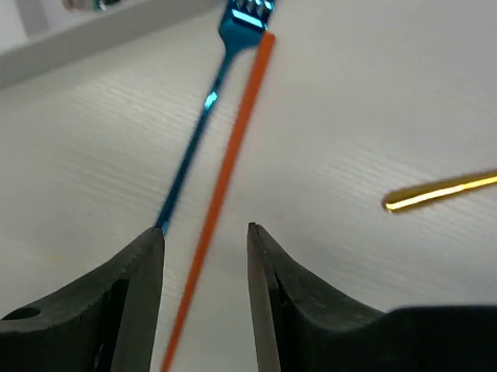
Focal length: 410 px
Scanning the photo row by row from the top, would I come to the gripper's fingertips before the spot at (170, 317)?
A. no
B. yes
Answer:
B. yes
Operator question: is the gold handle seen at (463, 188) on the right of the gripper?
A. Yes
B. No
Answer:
A. Yes
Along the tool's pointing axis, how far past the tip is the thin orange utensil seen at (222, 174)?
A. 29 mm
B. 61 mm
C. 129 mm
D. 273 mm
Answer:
B. 61 mm
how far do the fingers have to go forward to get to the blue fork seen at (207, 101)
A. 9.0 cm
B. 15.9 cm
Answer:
A. 9.0 cm
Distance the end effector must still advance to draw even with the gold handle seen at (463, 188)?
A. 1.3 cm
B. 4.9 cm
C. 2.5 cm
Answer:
B. 4.9 cm
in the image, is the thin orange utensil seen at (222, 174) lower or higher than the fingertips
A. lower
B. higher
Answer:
B. higher
